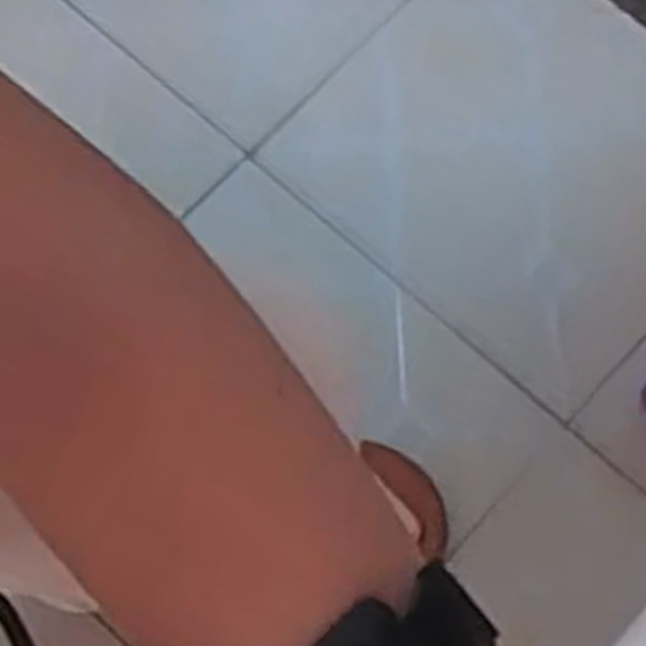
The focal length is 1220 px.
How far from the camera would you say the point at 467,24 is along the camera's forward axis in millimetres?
884

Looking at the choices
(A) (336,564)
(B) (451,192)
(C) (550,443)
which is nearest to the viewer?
(A) (336,564)

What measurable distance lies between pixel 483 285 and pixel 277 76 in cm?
21.7

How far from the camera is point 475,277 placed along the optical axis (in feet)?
2.975

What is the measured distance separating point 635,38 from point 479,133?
13.1 centimetres

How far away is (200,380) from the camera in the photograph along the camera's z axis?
0.273 m

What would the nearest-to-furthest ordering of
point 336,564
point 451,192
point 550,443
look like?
point 336,564 < point 550,443 < point 451,192

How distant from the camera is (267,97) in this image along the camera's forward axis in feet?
3.071

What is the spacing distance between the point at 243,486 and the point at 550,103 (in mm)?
661

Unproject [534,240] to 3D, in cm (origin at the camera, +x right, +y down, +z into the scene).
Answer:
(15.4, -6.1, 88.6)

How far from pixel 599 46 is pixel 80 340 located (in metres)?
0.686

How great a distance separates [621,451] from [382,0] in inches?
14.54

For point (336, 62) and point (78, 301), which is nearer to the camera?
point (78, 301)

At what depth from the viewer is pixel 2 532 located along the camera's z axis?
34.8 cm

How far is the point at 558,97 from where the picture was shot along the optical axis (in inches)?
34.44

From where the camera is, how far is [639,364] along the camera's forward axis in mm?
799

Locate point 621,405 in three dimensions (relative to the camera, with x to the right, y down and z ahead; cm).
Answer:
(19.9, 5.5, 80.0)

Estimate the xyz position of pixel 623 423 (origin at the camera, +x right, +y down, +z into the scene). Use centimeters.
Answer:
(20.0, 6.6, 79.6)

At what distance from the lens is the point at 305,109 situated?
926mm

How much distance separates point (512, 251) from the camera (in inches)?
35.24

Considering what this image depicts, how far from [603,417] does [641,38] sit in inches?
11.05

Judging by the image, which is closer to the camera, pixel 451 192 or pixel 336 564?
pixel 336 564

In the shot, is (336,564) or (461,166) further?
(461,166)
